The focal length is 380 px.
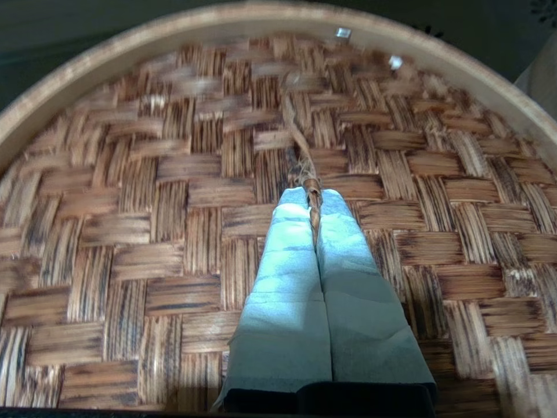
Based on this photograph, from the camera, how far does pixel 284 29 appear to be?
0.189 metres

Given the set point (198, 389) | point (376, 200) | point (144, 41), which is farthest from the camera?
point (144, 41)

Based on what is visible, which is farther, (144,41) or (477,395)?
(144,41)

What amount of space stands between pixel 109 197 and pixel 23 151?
0.044 metres

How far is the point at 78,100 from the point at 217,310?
11.3 cm

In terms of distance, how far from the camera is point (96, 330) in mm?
121

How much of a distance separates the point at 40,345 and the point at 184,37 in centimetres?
14.4

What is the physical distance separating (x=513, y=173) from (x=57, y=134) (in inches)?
7.44

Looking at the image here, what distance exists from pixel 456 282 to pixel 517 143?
76 millimetres

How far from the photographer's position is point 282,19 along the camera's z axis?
7.38 inches

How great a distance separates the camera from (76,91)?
16.4 centimetres

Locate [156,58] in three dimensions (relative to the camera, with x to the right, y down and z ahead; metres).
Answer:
(-0.058, -0.072, 0.180)

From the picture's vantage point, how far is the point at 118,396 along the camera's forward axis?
11.4 centimetres

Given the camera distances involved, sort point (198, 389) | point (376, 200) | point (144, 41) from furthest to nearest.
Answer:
point (144, 41) > point (376, 200) > point (198, 389)

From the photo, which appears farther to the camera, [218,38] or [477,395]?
[218,38]

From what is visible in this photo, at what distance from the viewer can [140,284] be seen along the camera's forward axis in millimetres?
127

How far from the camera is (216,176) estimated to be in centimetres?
14.6

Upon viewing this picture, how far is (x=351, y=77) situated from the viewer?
0.177m

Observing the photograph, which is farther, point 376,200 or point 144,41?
point 144,41

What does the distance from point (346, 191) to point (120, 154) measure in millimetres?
90

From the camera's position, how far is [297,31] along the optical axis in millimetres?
190

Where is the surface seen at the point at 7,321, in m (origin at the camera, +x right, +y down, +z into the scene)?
(-0.088, 0.037, 0.121)

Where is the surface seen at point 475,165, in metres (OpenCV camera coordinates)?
(0.081, -0.018, 0.155)
